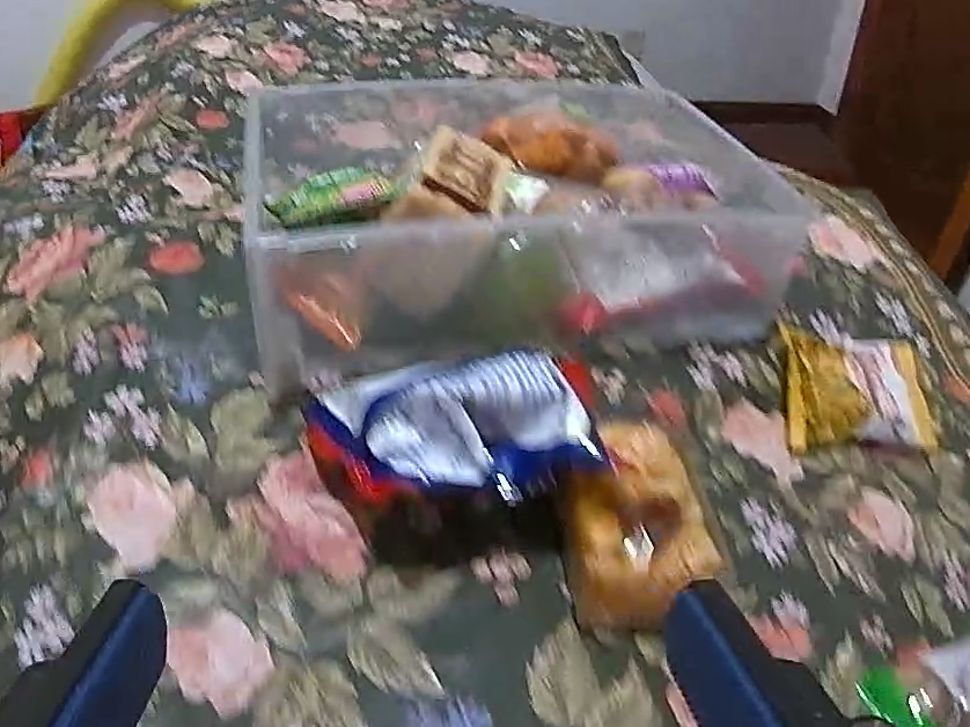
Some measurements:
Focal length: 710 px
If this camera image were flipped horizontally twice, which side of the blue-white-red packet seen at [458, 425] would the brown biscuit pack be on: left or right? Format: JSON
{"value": "right"}
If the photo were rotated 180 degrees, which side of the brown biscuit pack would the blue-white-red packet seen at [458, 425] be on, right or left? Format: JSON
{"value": "right"}
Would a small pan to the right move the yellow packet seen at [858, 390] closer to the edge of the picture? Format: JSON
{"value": "no"}
